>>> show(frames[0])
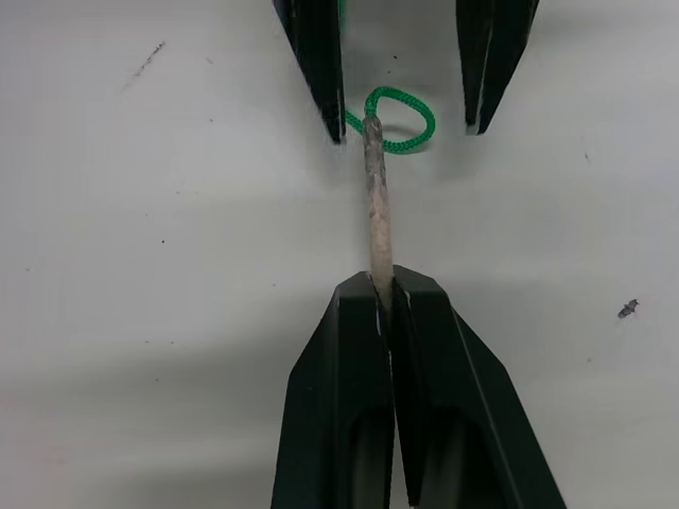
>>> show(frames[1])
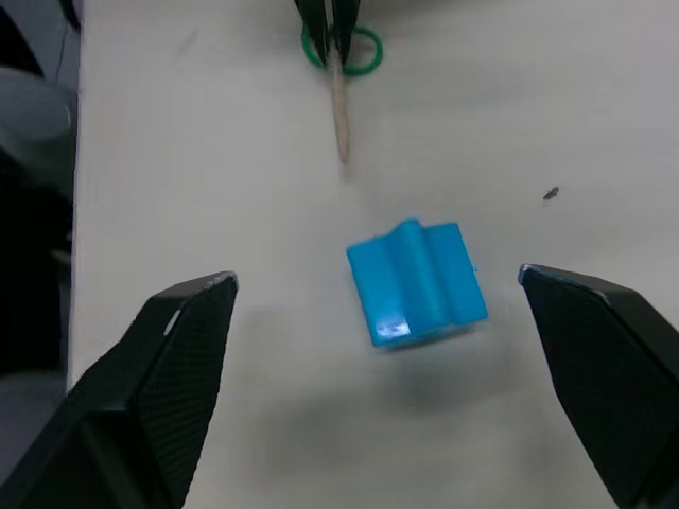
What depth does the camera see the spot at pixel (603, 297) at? 7.3cm.
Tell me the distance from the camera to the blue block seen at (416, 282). It's 10.7cm away.
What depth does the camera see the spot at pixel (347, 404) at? I'd say 11.0cm.
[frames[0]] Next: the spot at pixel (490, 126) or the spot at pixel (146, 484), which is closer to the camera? The spot at pixel (146, 484) sits closer.
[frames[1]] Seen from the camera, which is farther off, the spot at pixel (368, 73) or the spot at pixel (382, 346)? The spot at pixel (368, 73).
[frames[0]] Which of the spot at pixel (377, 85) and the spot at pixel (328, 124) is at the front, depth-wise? The spot at pixel (328, 124) is in front.
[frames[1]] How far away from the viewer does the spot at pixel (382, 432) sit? About 10.6cm from the camera.
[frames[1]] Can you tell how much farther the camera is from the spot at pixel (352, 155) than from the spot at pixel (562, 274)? By about 5.7cm.
